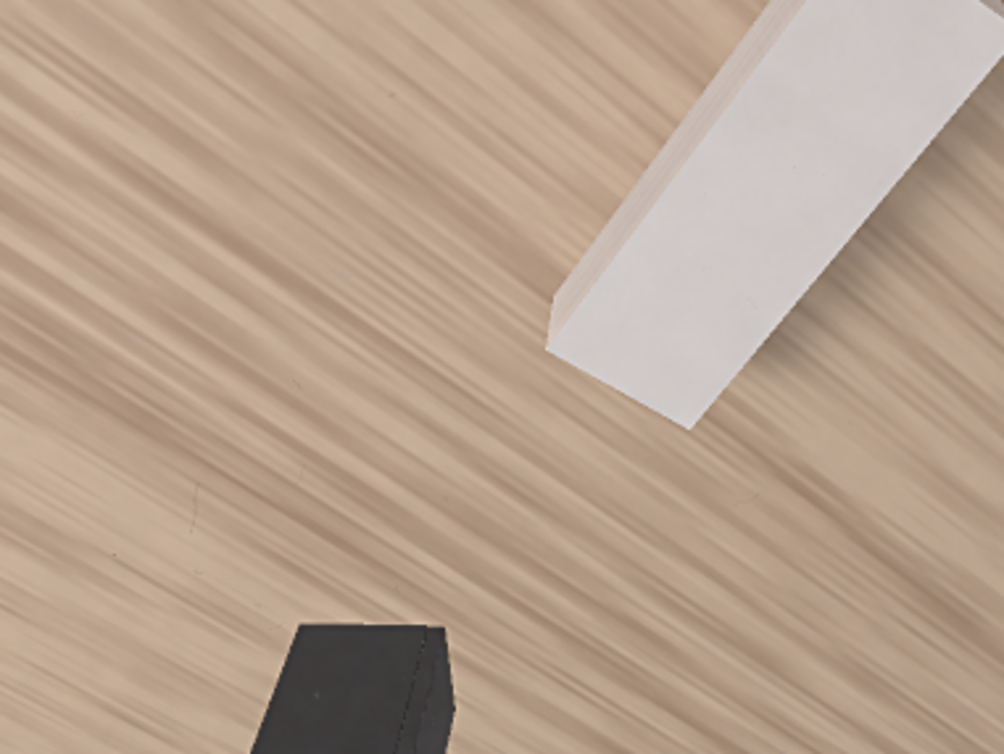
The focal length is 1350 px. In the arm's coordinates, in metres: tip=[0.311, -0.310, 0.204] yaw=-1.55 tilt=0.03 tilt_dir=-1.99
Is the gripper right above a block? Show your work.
Block: at (778, 162)
Going straight down, the gripper lands at: (750, 206)
Offset right in the image: about 0.005 m
Offset up in the image: about 0.009 m
Image right, in the arm's axes = (cos(yaw), sin(yaw)) = (cos(-1.55), sin(-1.55)) = (0.021, -1.000)
Image up, in the arm's axes = (-sin(yaw), cos(yaw)) = (1.000, 0.021)
Move = offset right * image right + offset up * image up = 0.005 * (0.021, -1.000) + 0.009 * (1.000, 0.021) = (0.009, -0.005) m
Target = tip + move = (0.311, -0.310) + (0.009, -0.005) = (0.320, -0.315) m
Length of the move = sqrt(0.009^2 + (-0.005)^2) = 0.010 m
Lined up (within 0.02 m)? 0.010 < 0.02, so yes
